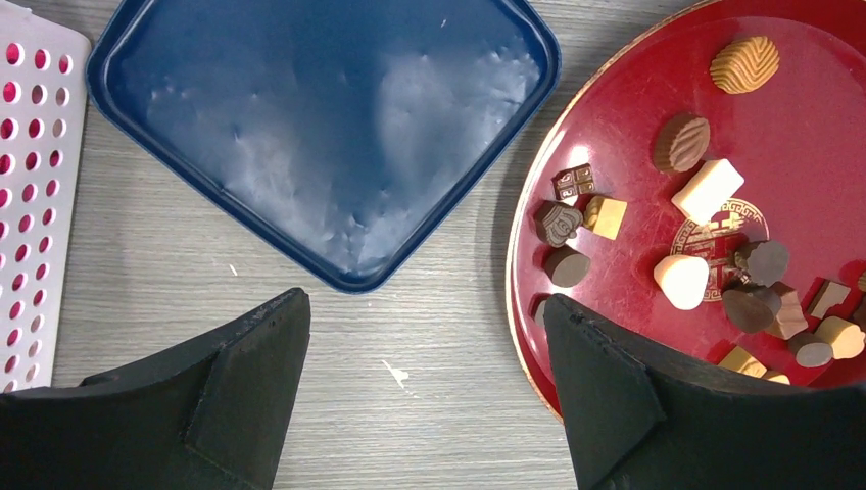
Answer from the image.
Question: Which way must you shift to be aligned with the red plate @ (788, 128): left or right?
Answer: right

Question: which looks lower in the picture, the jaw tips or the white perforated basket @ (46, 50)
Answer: the jaw tips

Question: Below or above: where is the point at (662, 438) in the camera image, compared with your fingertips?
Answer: below

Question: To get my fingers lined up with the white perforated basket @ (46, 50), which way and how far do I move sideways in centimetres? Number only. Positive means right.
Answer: -16.5

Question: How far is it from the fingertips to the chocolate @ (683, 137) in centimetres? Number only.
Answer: 19.6

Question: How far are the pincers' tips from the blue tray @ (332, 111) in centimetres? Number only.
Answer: 14.0

